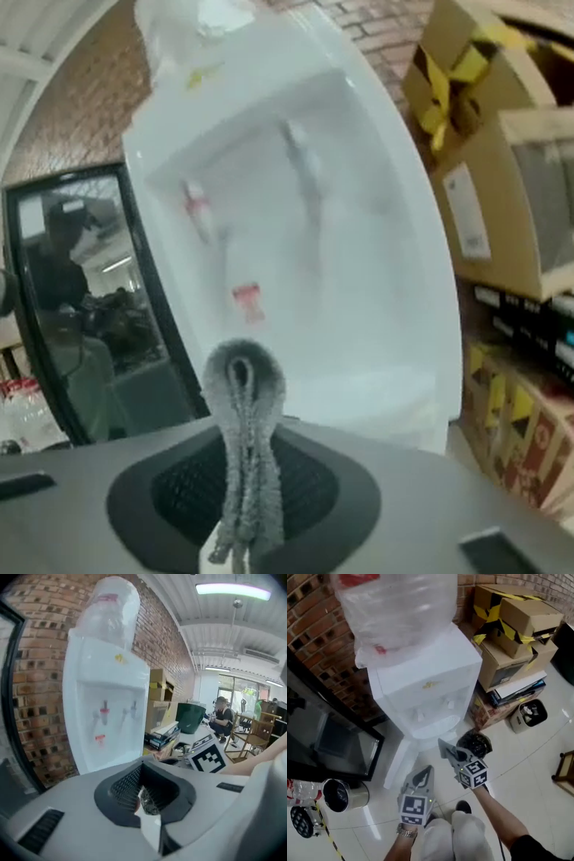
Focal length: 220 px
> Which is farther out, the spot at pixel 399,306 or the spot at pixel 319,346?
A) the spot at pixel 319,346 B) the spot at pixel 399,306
A)
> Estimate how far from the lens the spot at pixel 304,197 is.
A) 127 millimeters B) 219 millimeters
B)
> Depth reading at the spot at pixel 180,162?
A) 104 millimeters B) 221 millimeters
B)
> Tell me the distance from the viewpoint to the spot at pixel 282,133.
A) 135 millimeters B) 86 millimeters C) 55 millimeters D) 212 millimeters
D)
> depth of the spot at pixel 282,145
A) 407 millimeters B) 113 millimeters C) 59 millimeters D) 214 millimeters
D)
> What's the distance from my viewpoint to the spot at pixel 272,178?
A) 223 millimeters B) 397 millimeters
A)
